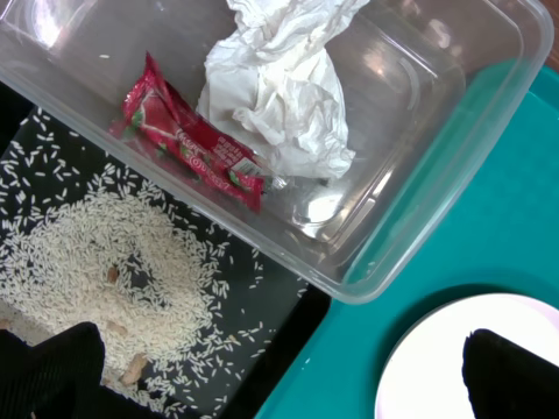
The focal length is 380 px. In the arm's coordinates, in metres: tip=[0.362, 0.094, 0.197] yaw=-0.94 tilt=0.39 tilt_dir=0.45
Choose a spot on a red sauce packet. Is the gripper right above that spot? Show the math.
Red sauce packet: at (158, 112)
Spot straight below the gripper: (268, 260)
Gap right in the image: about -0.072 m
Gap up in the image: about 0.087 m
Image right, in the arm's axes = (cos(yaw), sin(yaw)) = (cos(-0.94), sin(-0.94)) = (0.590, -0.808)
Image up, in the arm's axes = (-sin(yaw), cos(yaw)) = (0.808, 0.590)
Move = gap right * image right + gap up * image up = -0.072 * (0.590, -0.808) + 0.087 * (0.808, 0.590) = (0.028, 0.110) m
Target = tip + move = (0.362, 0.094) + (0.028, 0.110) = (0.390, 0.204) m
Distance to move = sqrt(0.028^2 + 0.110^2) = 0.114 m
Lined up (within 0.02 m)? 0.114 >= 0.02, so no
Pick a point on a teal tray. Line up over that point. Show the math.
Teal tray: at (544, 236)
Spot straight below the gripper: (268, 260)
Gap right in the image: about 0.230 m
Gap up in the image: about 0.000 m
Image right, in the arm's axes = (cos(yaw), sin(yaw)) = (cos(-0.94), sin(-0.94)) = (0.590, -0.808)
Image up, in the arm's axes = (-sin(yaw), cos(yaw)) = (0.808, 0.590)
Move = gap right * image right + gap up * image up = 0.230 * (0.590, -0.808) + 0.000 * (0.808, 0.590) = (0.136, -0.186) m
Target = tip + move = (0.362, 0.094) + (0.136, -0.186) = (0.498, -0.092) m
Distance to move = sqrt(0.136^2 + (-0.186)^2) = 0.230 m
Already lined up (within 0.02 m)? 0.230 >= 0.02, so no
